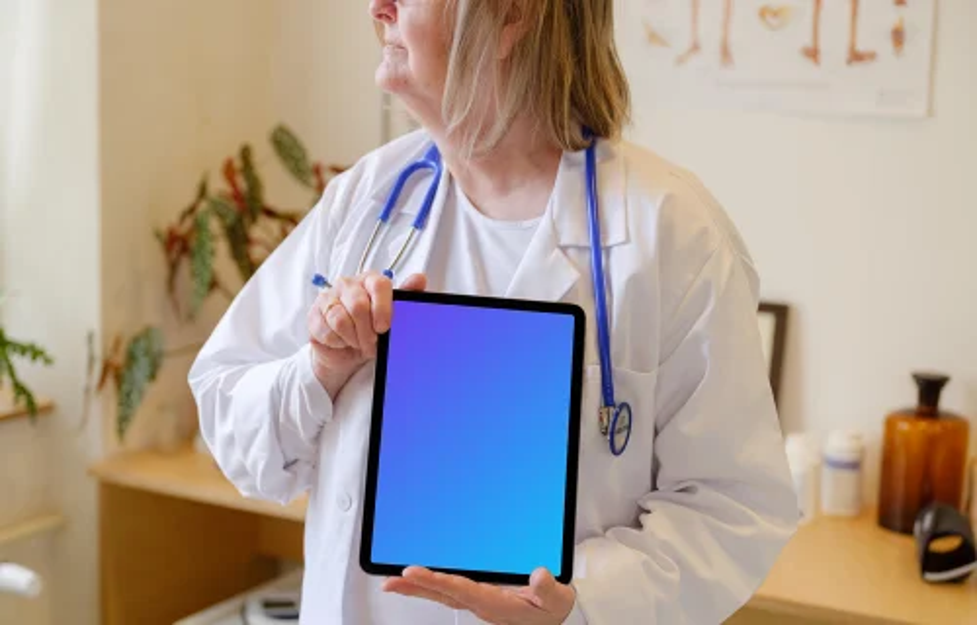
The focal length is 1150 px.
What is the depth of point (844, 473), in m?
1.890
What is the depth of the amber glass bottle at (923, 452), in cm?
179.9
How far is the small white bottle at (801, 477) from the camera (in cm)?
187.5
